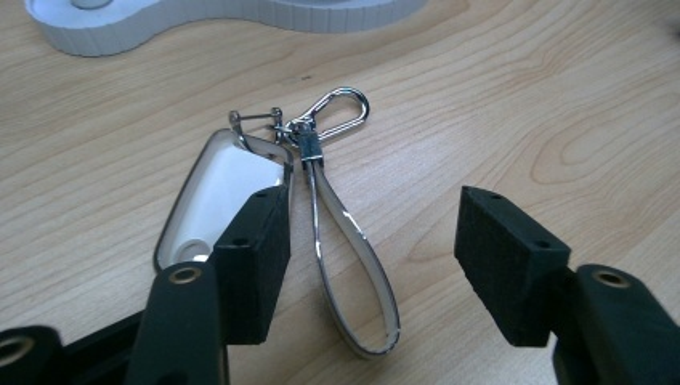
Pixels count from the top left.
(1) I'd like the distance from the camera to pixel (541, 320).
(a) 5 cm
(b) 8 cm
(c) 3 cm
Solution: (b)
